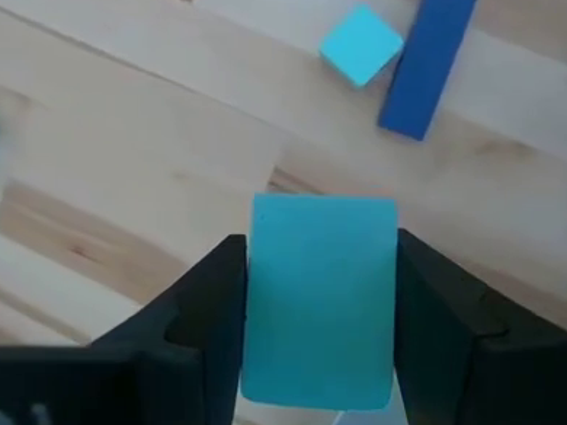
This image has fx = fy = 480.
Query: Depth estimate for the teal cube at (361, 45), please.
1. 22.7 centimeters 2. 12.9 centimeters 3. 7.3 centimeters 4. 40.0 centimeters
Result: 1
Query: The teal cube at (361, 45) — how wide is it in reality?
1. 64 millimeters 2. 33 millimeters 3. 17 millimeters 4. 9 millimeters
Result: 2
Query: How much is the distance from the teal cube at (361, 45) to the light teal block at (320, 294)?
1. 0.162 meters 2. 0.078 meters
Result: 1
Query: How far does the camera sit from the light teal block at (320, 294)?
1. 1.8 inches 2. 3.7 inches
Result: 2
